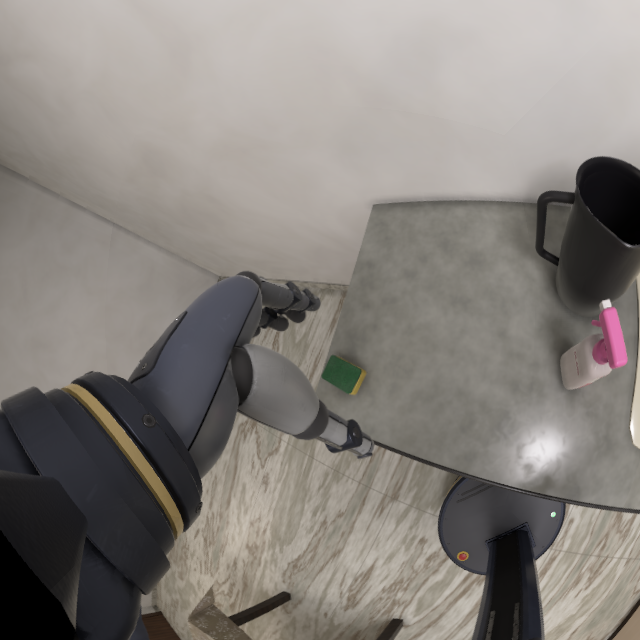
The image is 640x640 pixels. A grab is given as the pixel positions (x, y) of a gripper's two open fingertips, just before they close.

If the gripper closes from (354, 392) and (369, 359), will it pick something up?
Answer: No

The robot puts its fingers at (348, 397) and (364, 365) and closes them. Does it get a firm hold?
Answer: Yes

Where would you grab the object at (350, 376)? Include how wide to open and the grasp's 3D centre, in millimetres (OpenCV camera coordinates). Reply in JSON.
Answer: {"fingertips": [[338, 390], [353, 359]], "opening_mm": 84, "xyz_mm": [63, 133, 650]}

